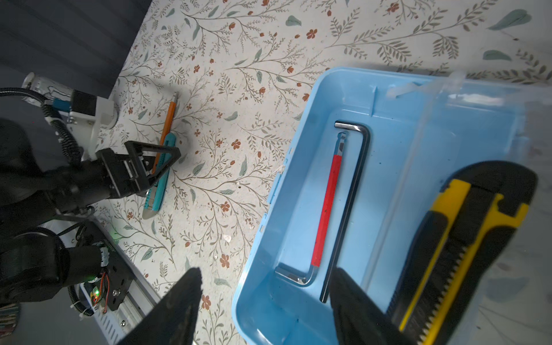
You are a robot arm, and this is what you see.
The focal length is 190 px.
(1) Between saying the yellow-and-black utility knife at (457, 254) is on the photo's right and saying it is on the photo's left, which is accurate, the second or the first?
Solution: the first
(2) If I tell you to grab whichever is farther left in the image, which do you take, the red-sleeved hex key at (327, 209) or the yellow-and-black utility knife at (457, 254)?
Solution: the red-sleeved hex key
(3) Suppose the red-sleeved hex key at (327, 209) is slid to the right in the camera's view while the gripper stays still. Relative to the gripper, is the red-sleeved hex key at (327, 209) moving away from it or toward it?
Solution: away from it
